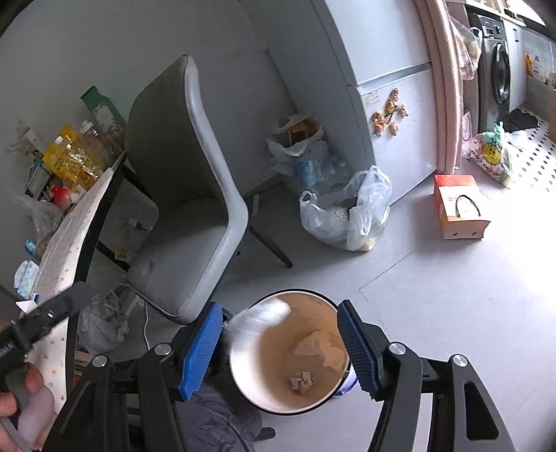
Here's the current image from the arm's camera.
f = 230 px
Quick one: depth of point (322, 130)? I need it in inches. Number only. 37.8
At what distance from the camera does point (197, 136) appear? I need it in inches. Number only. 18.9
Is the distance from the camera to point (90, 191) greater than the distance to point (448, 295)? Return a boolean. false
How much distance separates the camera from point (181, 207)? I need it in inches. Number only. 31.9
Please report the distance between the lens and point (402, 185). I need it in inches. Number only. 35.7
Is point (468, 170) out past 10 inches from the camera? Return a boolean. true
